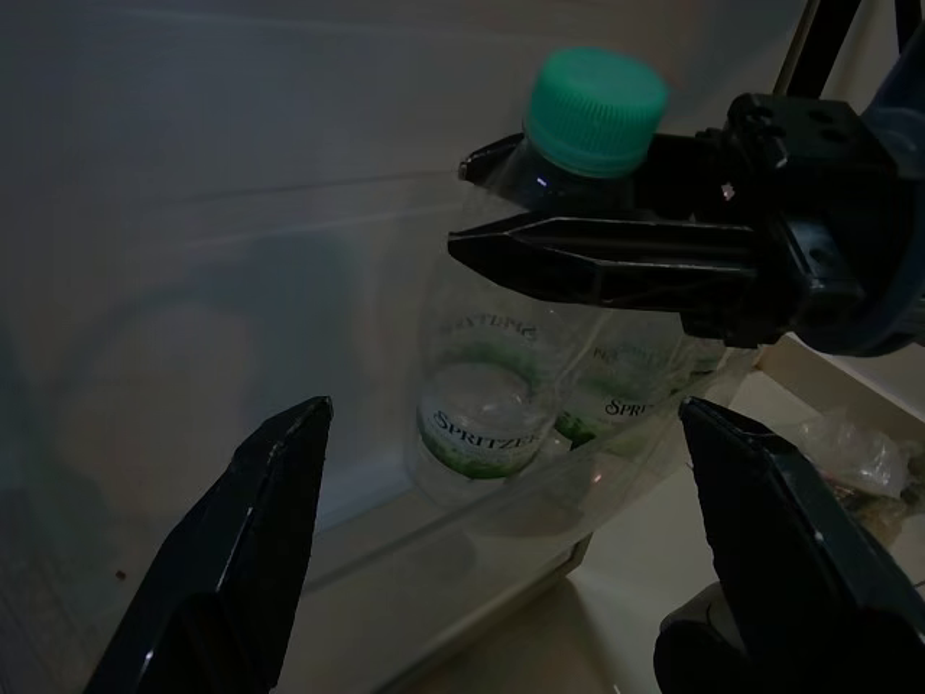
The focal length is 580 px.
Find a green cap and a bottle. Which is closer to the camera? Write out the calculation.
Green cap: at (599, 100), depth ~ 12.3 cm
Bottle: at (502, 350), depth ~ 18.1 cm
Depths: 12.3 < 18.1
Closer to the camera: green cap
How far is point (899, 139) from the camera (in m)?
0.140
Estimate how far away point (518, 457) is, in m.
0.212
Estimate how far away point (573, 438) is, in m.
0.270
